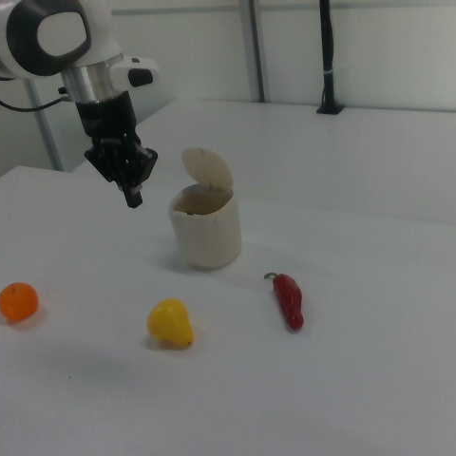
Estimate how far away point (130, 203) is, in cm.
88.8
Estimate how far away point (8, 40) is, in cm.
64.7
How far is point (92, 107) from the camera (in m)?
0.789
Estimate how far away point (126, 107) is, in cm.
80.6
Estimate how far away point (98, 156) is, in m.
0.874
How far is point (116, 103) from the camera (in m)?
0.789
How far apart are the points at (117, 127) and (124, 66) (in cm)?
8.4
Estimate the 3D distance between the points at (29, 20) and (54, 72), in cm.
6.8
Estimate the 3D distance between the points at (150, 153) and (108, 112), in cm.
8.2
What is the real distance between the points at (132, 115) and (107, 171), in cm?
10.7
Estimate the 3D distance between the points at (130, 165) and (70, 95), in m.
0.135
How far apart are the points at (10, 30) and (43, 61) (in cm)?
4.6
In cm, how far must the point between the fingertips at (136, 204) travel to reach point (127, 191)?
3.2
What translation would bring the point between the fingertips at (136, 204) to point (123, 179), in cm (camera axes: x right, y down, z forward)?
-1.3, -3.7, -3.6
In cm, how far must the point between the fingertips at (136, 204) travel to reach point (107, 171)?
6.7
